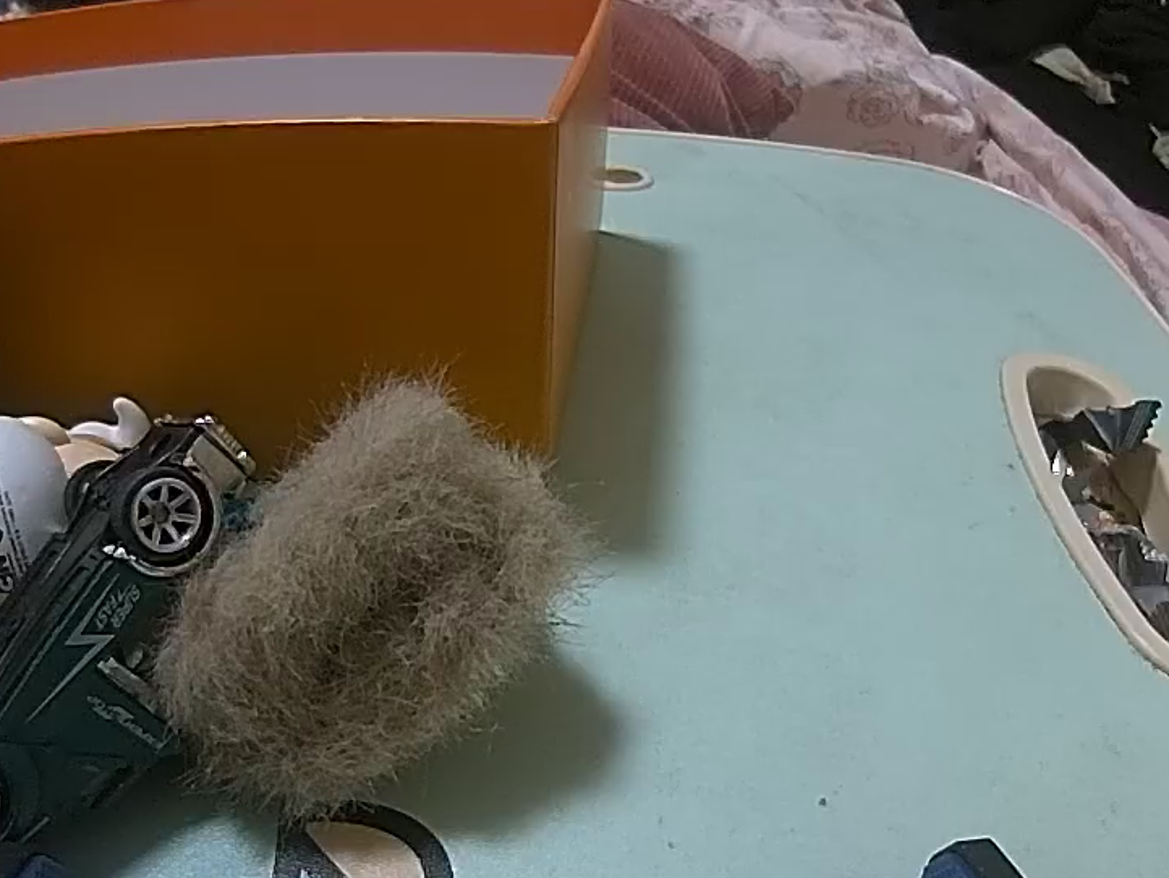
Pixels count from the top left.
Prompt: Across, is the brown fur ball at x=400, y=572 bigger than 70 mm? Yes or no?
Response: no

Prompt: Which one is closer to the lens, the brown fur ball at x=400, y=572 or the orange box at x=248, y=208, in this image?
Response: Of the two, the brown fur ball at x=400, y=572 and the orange box at x=248, y=208, the one nearest the camera is the brown fur ball.

Prompt: How long is the brown fur ball at x=400, y=572 physically? Give it in mm.
Response: In the real world, the longest dimension of the brown fur ball at x=400, y=572 is about 55 mm.

